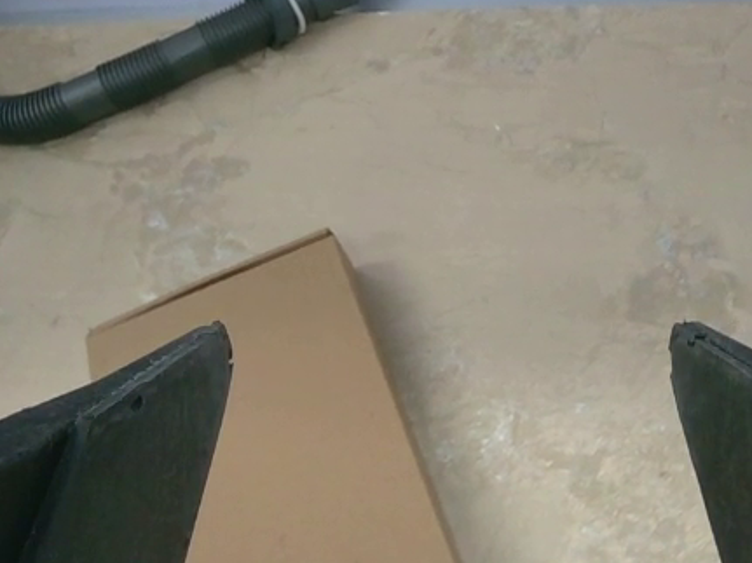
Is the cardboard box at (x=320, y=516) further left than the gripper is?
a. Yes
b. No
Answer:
a
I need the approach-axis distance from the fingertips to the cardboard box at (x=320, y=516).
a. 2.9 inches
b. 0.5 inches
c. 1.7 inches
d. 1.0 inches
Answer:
a
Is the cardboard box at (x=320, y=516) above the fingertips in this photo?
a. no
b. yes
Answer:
a
